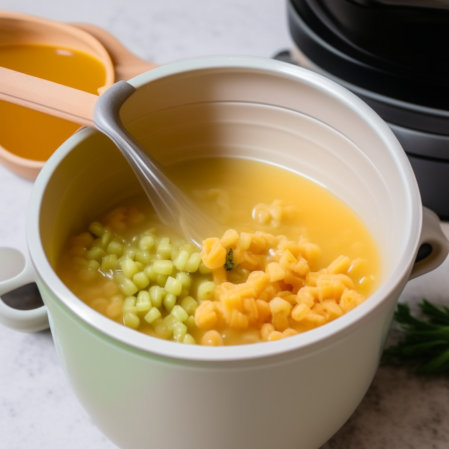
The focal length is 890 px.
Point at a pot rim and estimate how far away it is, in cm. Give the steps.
Pixel: (239, 350)
Opposite edges: (40, 277), (417, 191)
Size in pixels = sqrt((417 - 40)^2 + (277 - 191)^2) = 387 px
Physical size: about 17.5 cm
Depth = focal length * physical size / size in pixels = 890 * 17.5 / 387 = 40.2 cm
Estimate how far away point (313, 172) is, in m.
0.533
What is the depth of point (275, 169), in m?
0.545
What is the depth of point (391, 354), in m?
0.507
